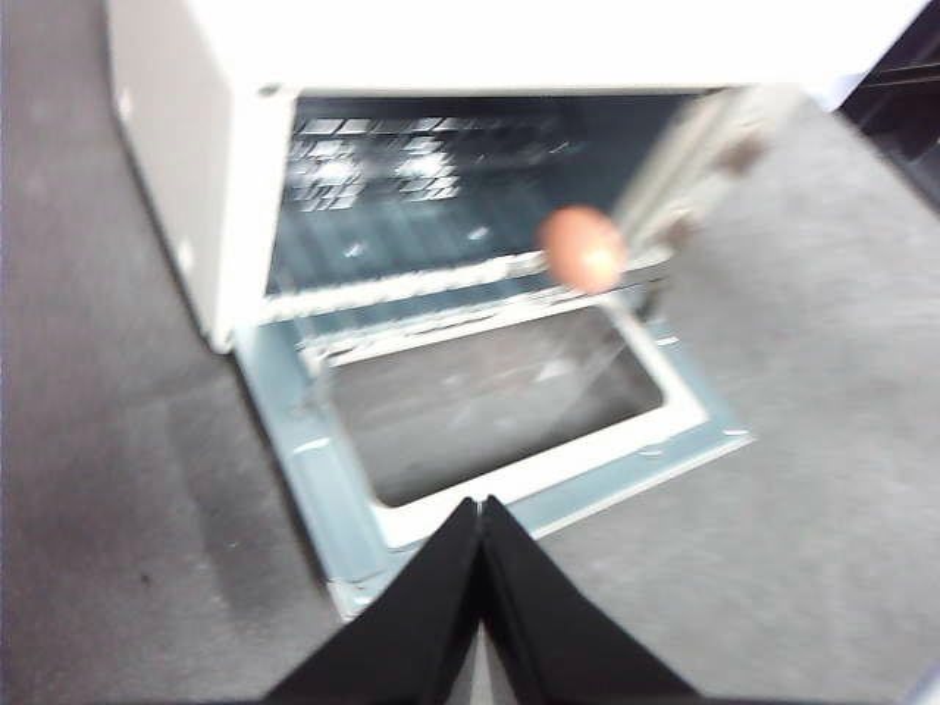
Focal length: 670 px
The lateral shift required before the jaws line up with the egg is 6.3 cm right.
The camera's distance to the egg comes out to 42.2 cm.
